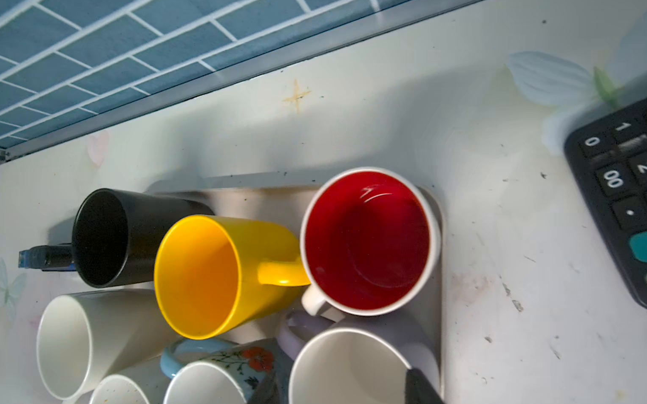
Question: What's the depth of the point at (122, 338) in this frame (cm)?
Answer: Looks like 25.8 cm.

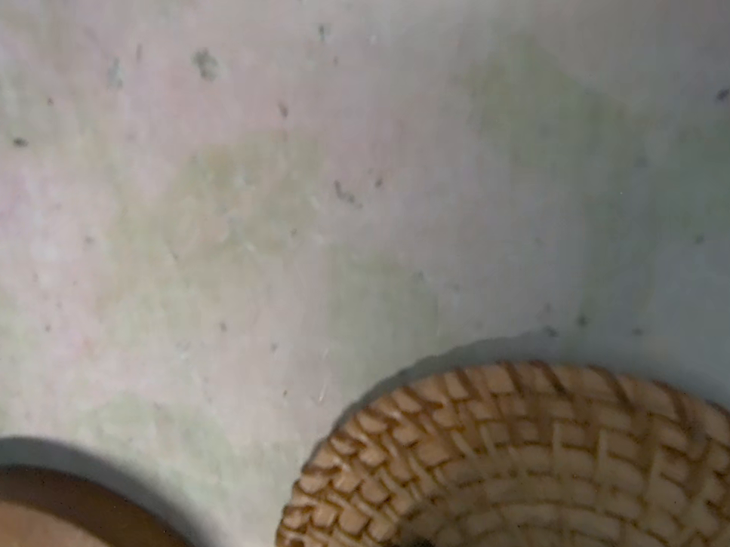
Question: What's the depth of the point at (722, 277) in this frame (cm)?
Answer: Looks like 7.4 cm.

